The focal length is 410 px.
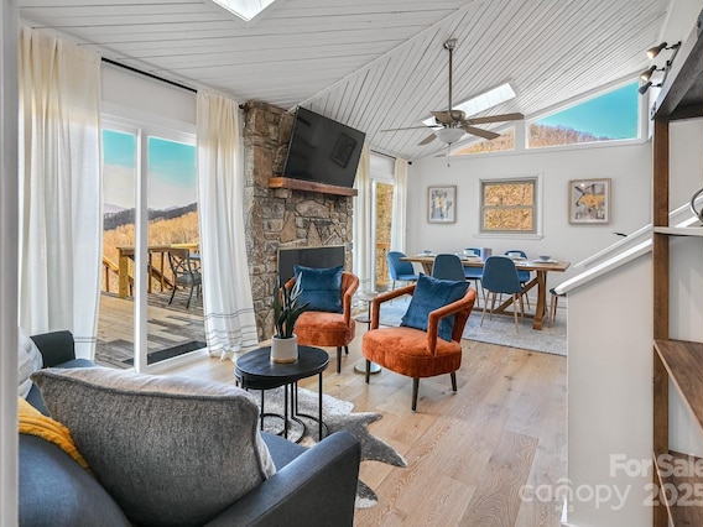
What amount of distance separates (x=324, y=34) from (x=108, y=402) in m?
2.95

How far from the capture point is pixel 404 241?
23.2ft

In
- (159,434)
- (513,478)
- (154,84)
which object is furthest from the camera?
(154,84)

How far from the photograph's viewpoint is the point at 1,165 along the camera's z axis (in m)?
0.37

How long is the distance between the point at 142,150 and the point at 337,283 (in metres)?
1.96

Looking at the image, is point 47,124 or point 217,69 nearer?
point 47,124

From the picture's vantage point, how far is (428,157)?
7145 mm

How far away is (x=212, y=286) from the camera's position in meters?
3.57

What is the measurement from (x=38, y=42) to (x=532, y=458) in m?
3.65

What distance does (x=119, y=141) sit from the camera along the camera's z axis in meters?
3.02

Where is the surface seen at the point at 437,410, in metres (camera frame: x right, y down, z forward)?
(0.57, 0.97, 2.71)

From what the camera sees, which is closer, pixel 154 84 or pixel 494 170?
pixel 154 84

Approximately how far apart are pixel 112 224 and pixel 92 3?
1438 mm

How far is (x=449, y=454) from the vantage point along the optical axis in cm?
217

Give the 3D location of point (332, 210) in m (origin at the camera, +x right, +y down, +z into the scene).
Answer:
(-0.25, -0.67, 5.20)

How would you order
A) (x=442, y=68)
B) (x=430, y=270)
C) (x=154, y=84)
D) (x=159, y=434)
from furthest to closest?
(x=430, y=270) → (x=442, y=68) → (x=154, y=84) → (x=159, y=434)

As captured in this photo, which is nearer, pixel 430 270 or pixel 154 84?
pixel 154 84

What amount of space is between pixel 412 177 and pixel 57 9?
577 cm

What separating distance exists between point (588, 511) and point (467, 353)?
2.42m

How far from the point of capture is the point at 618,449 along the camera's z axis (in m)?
1.50

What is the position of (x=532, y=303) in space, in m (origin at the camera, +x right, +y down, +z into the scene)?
(2.73, 0.60, 6.19)

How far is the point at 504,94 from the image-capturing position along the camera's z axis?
5.45 meters

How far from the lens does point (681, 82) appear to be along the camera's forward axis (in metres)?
1.07
